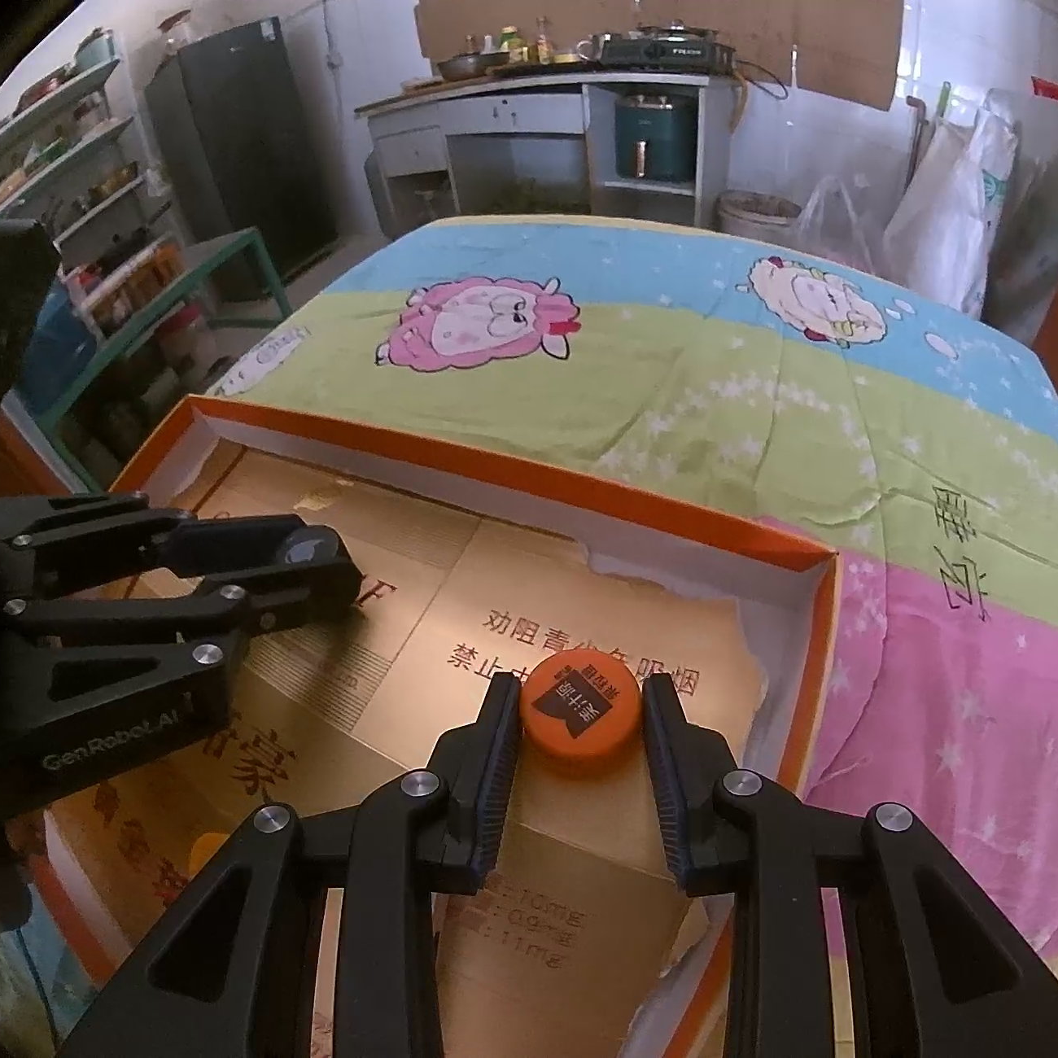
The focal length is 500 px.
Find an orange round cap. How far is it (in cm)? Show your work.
Location: (579, 703)
Opposite edges: (539, 750), (624, 666)
Apparent span = √((624 − 539)² + (750 − 666)²) = 120 px
Real span ≈ 2.9 cm
Distance from the camera = focal length × real span ÷ apparent span = 500 × 2.9 ÷ 120 = 12.1 cm
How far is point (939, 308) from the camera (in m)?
0.259
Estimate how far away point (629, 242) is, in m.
0.303
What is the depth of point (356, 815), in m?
0.067
